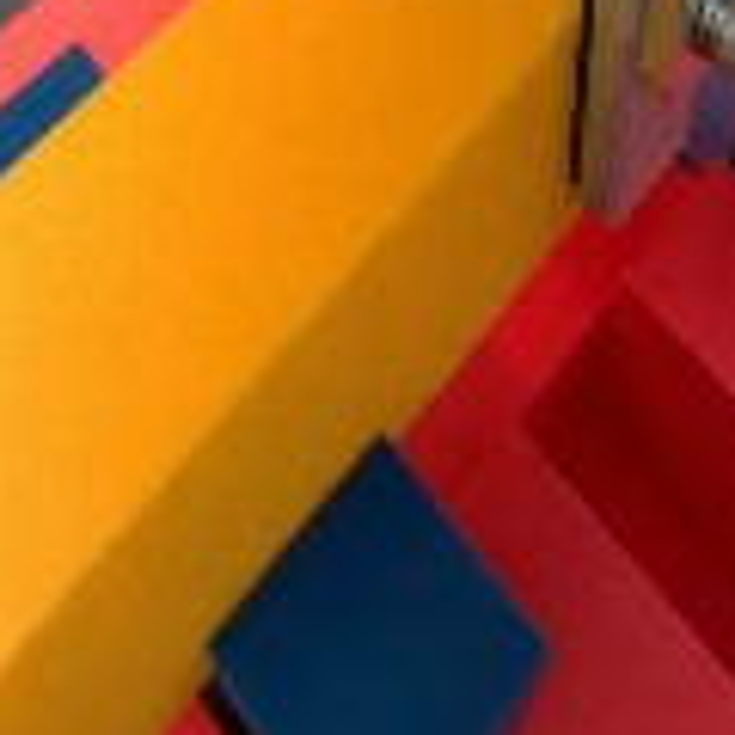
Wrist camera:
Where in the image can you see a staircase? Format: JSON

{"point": null}

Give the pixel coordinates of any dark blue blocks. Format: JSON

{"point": [388, 676]}

